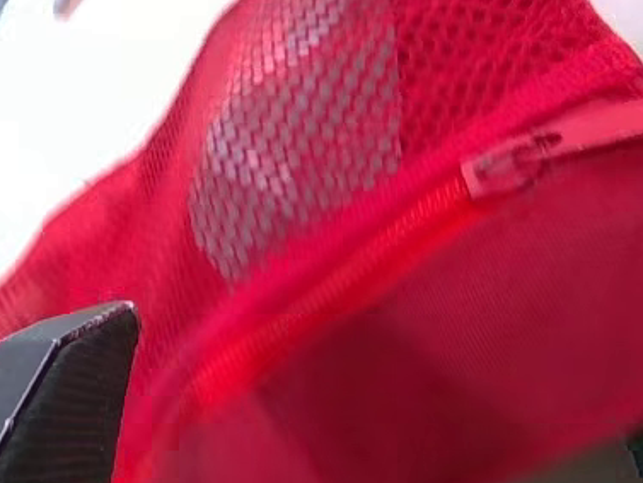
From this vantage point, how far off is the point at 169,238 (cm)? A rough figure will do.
14

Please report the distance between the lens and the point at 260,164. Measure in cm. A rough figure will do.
13

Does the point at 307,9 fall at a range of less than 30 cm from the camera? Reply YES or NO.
YES

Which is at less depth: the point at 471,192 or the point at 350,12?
point at 471,192

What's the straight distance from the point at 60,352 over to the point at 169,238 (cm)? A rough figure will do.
6

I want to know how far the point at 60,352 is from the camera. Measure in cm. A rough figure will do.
7

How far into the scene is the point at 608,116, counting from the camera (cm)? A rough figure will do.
9

